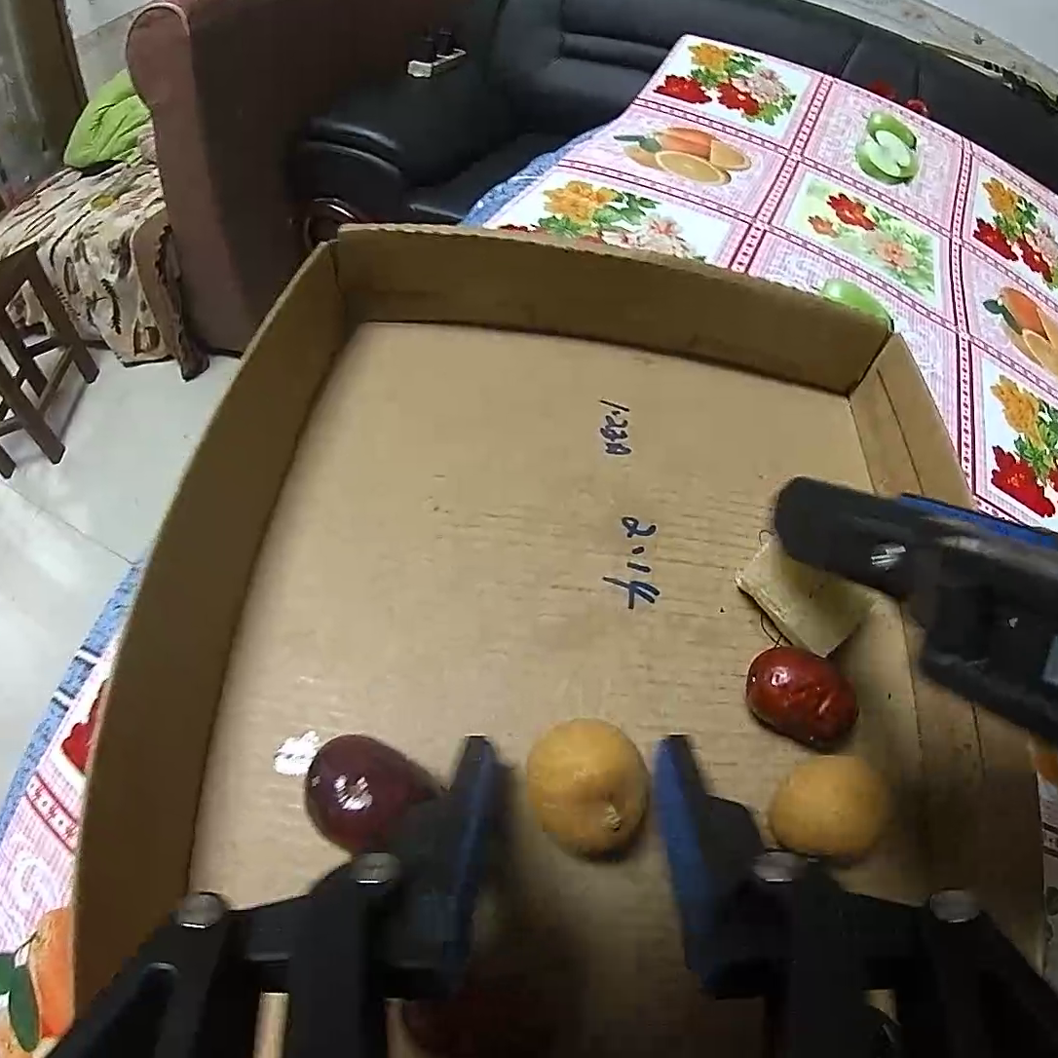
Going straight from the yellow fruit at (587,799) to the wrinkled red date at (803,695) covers 5.7 centimetres.
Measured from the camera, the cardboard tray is 16.2 centimetres away.
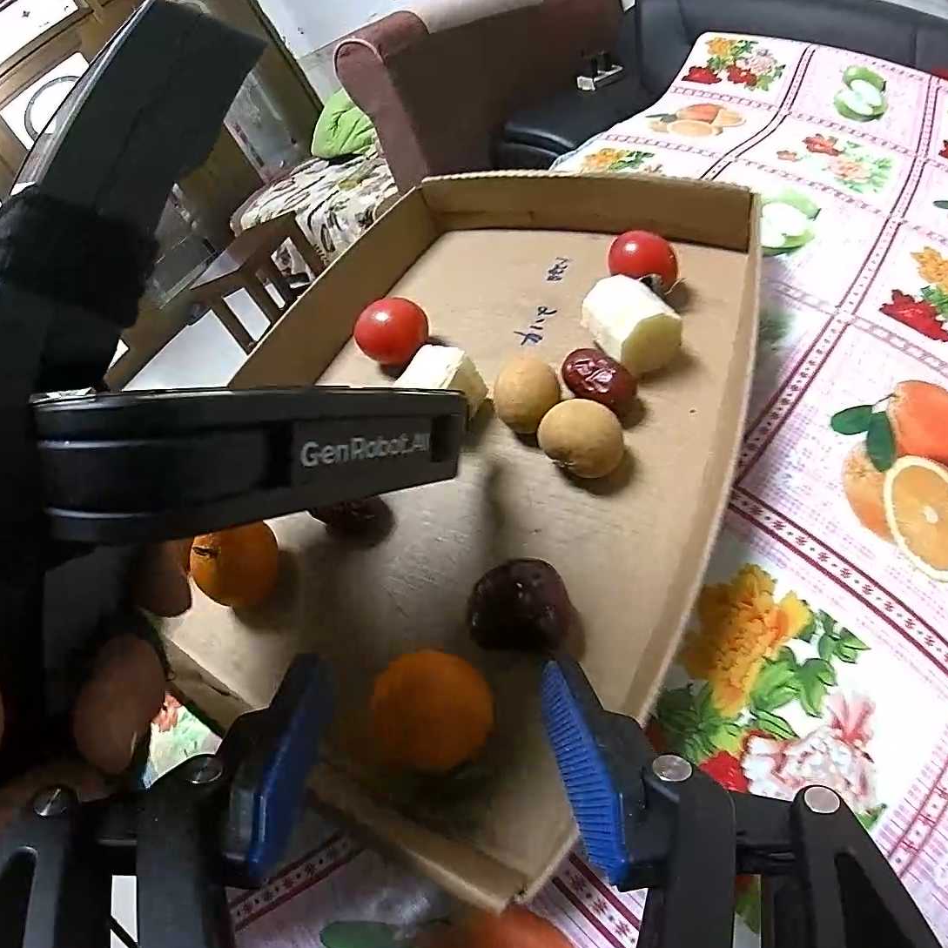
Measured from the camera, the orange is 12.7 centimetres away.
